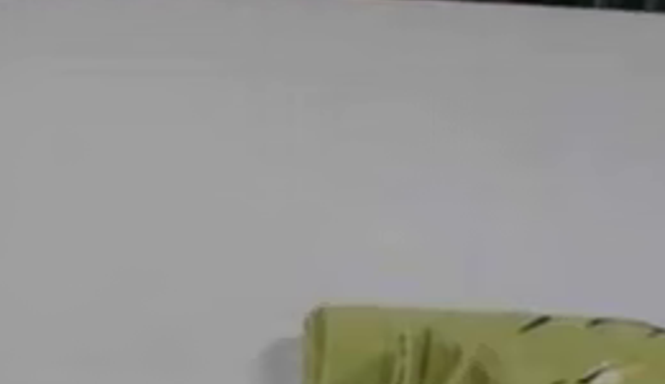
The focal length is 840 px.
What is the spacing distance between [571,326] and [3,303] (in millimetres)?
185

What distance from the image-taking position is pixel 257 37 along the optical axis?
0.489 meters

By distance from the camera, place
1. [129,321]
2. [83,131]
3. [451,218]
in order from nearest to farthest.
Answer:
[129,321], [451,218], [83,131]

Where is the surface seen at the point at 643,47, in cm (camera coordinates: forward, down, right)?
(49.4, -8.6, 18.5)

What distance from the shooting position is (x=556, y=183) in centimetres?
36.2

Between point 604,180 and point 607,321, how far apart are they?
0.114 metres

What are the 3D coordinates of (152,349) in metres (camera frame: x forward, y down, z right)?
(0.265, 0.049, -0.056)

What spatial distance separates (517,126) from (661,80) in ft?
0.359

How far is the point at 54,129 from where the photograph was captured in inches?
15.28

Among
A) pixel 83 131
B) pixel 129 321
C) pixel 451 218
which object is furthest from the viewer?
pixel 83 131

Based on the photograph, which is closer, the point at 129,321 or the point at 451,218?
the point at 129,321

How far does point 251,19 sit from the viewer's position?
1.681 feet

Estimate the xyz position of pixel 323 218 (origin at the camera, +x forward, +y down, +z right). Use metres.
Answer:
(0.332, 0.011, -0.003)

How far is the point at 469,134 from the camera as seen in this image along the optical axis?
0.396m

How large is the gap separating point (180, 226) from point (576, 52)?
0.272m

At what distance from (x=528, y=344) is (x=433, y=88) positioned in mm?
207

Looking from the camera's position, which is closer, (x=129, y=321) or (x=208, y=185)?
(x=129, y=321)

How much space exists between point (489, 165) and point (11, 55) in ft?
0.849

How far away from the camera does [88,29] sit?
488 millimetres

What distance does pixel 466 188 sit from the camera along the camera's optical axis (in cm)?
35.5

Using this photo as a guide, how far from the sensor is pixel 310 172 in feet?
1.187

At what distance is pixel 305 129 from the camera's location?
1.301 feet
